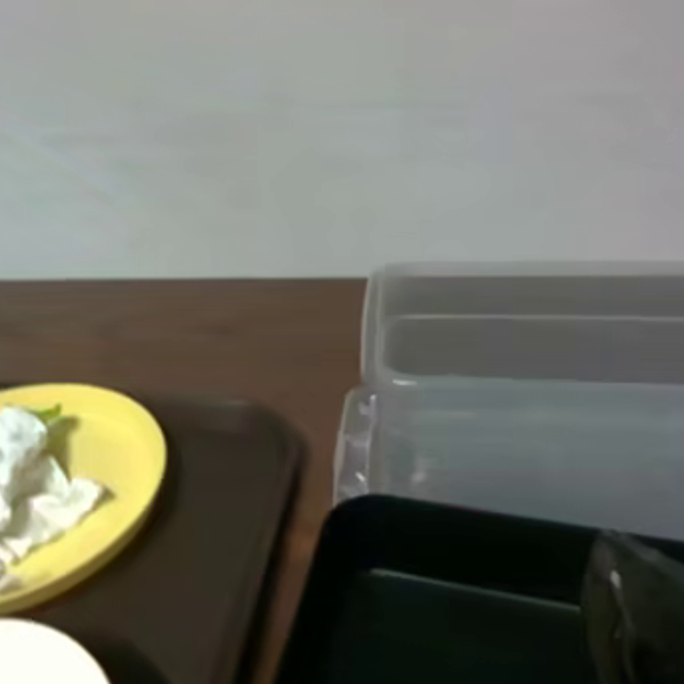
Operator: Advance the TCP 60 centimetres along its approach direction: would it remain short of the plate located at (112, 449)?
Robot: no
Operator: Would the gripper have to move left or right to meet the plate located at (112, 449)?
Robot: Left!
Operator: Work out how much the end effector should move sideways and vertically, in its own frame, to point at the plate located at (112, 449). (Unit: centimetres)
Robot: Aligning the claw with the plate located at (112, 449) in the end effector's frame takes 9 centimetres left and 15 centimetres down.
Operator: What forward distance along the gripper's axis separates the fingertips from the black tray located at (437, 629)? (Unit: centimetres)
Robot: Looks like 14 centimetres.
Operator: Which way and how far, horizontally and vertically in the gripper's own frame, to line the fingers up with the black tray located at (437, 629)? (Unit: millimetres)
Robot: It's 81 millimetres right and 155 millimetres down in the gripper's frame.
